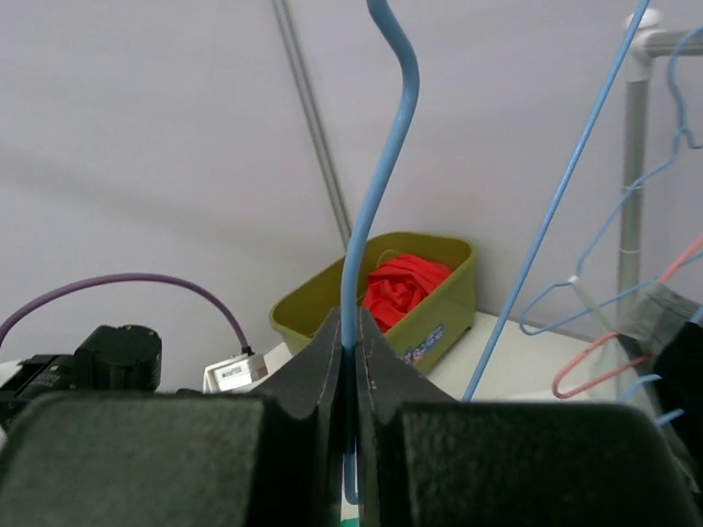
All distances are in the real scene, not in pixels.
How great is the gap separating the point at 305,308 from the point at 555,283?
0.477m

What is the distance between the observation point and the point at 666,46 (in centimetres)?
39.6

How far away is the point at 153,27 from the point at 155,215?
0.340m

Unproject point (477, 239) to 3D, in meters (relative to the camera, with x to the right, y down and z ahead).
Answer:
(0.255, -0.048, 0.866)

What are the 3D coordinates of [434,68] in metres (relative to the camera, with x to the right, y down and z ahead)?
(0.146, -0.341, 0.754)

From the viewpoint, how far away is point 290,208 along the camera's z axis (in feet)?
3.409

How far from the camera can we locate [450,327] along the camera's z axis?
79.3 cm

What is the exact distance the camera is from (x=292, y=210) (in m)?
1.042

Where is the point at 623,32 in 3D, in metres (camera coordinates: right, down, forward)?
(0.342, -0.291, 0.539)

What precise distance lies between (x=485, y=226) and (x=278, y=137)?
50.2 cm

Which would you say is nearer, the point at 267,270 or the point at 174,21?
the point at 174,21

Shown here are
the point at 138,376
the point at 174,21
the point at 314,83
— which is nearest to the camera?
the point at 138,376

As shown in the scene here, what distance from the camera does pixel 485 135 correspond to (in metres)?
0.745

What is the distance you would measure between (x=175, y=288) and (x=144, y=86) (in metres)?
0.386

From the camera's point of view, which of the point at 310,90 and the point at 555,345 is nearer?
the point at 555,345

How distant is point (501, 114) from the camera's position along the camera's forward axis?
2.315 feet

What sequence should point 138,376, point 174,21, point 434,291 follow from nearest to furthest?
point 138,376
point 434,291
point 174,21

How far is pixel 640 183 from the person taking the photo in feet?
1.584

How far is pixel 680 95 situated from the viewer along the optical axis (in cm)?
52.8

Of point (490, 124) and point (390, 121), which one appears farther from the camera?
point (390, 121)

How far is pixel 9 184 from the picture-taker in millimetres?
672

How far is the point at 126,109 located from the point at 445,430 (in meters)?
0.889

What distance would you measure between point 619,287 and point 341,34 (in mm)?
690
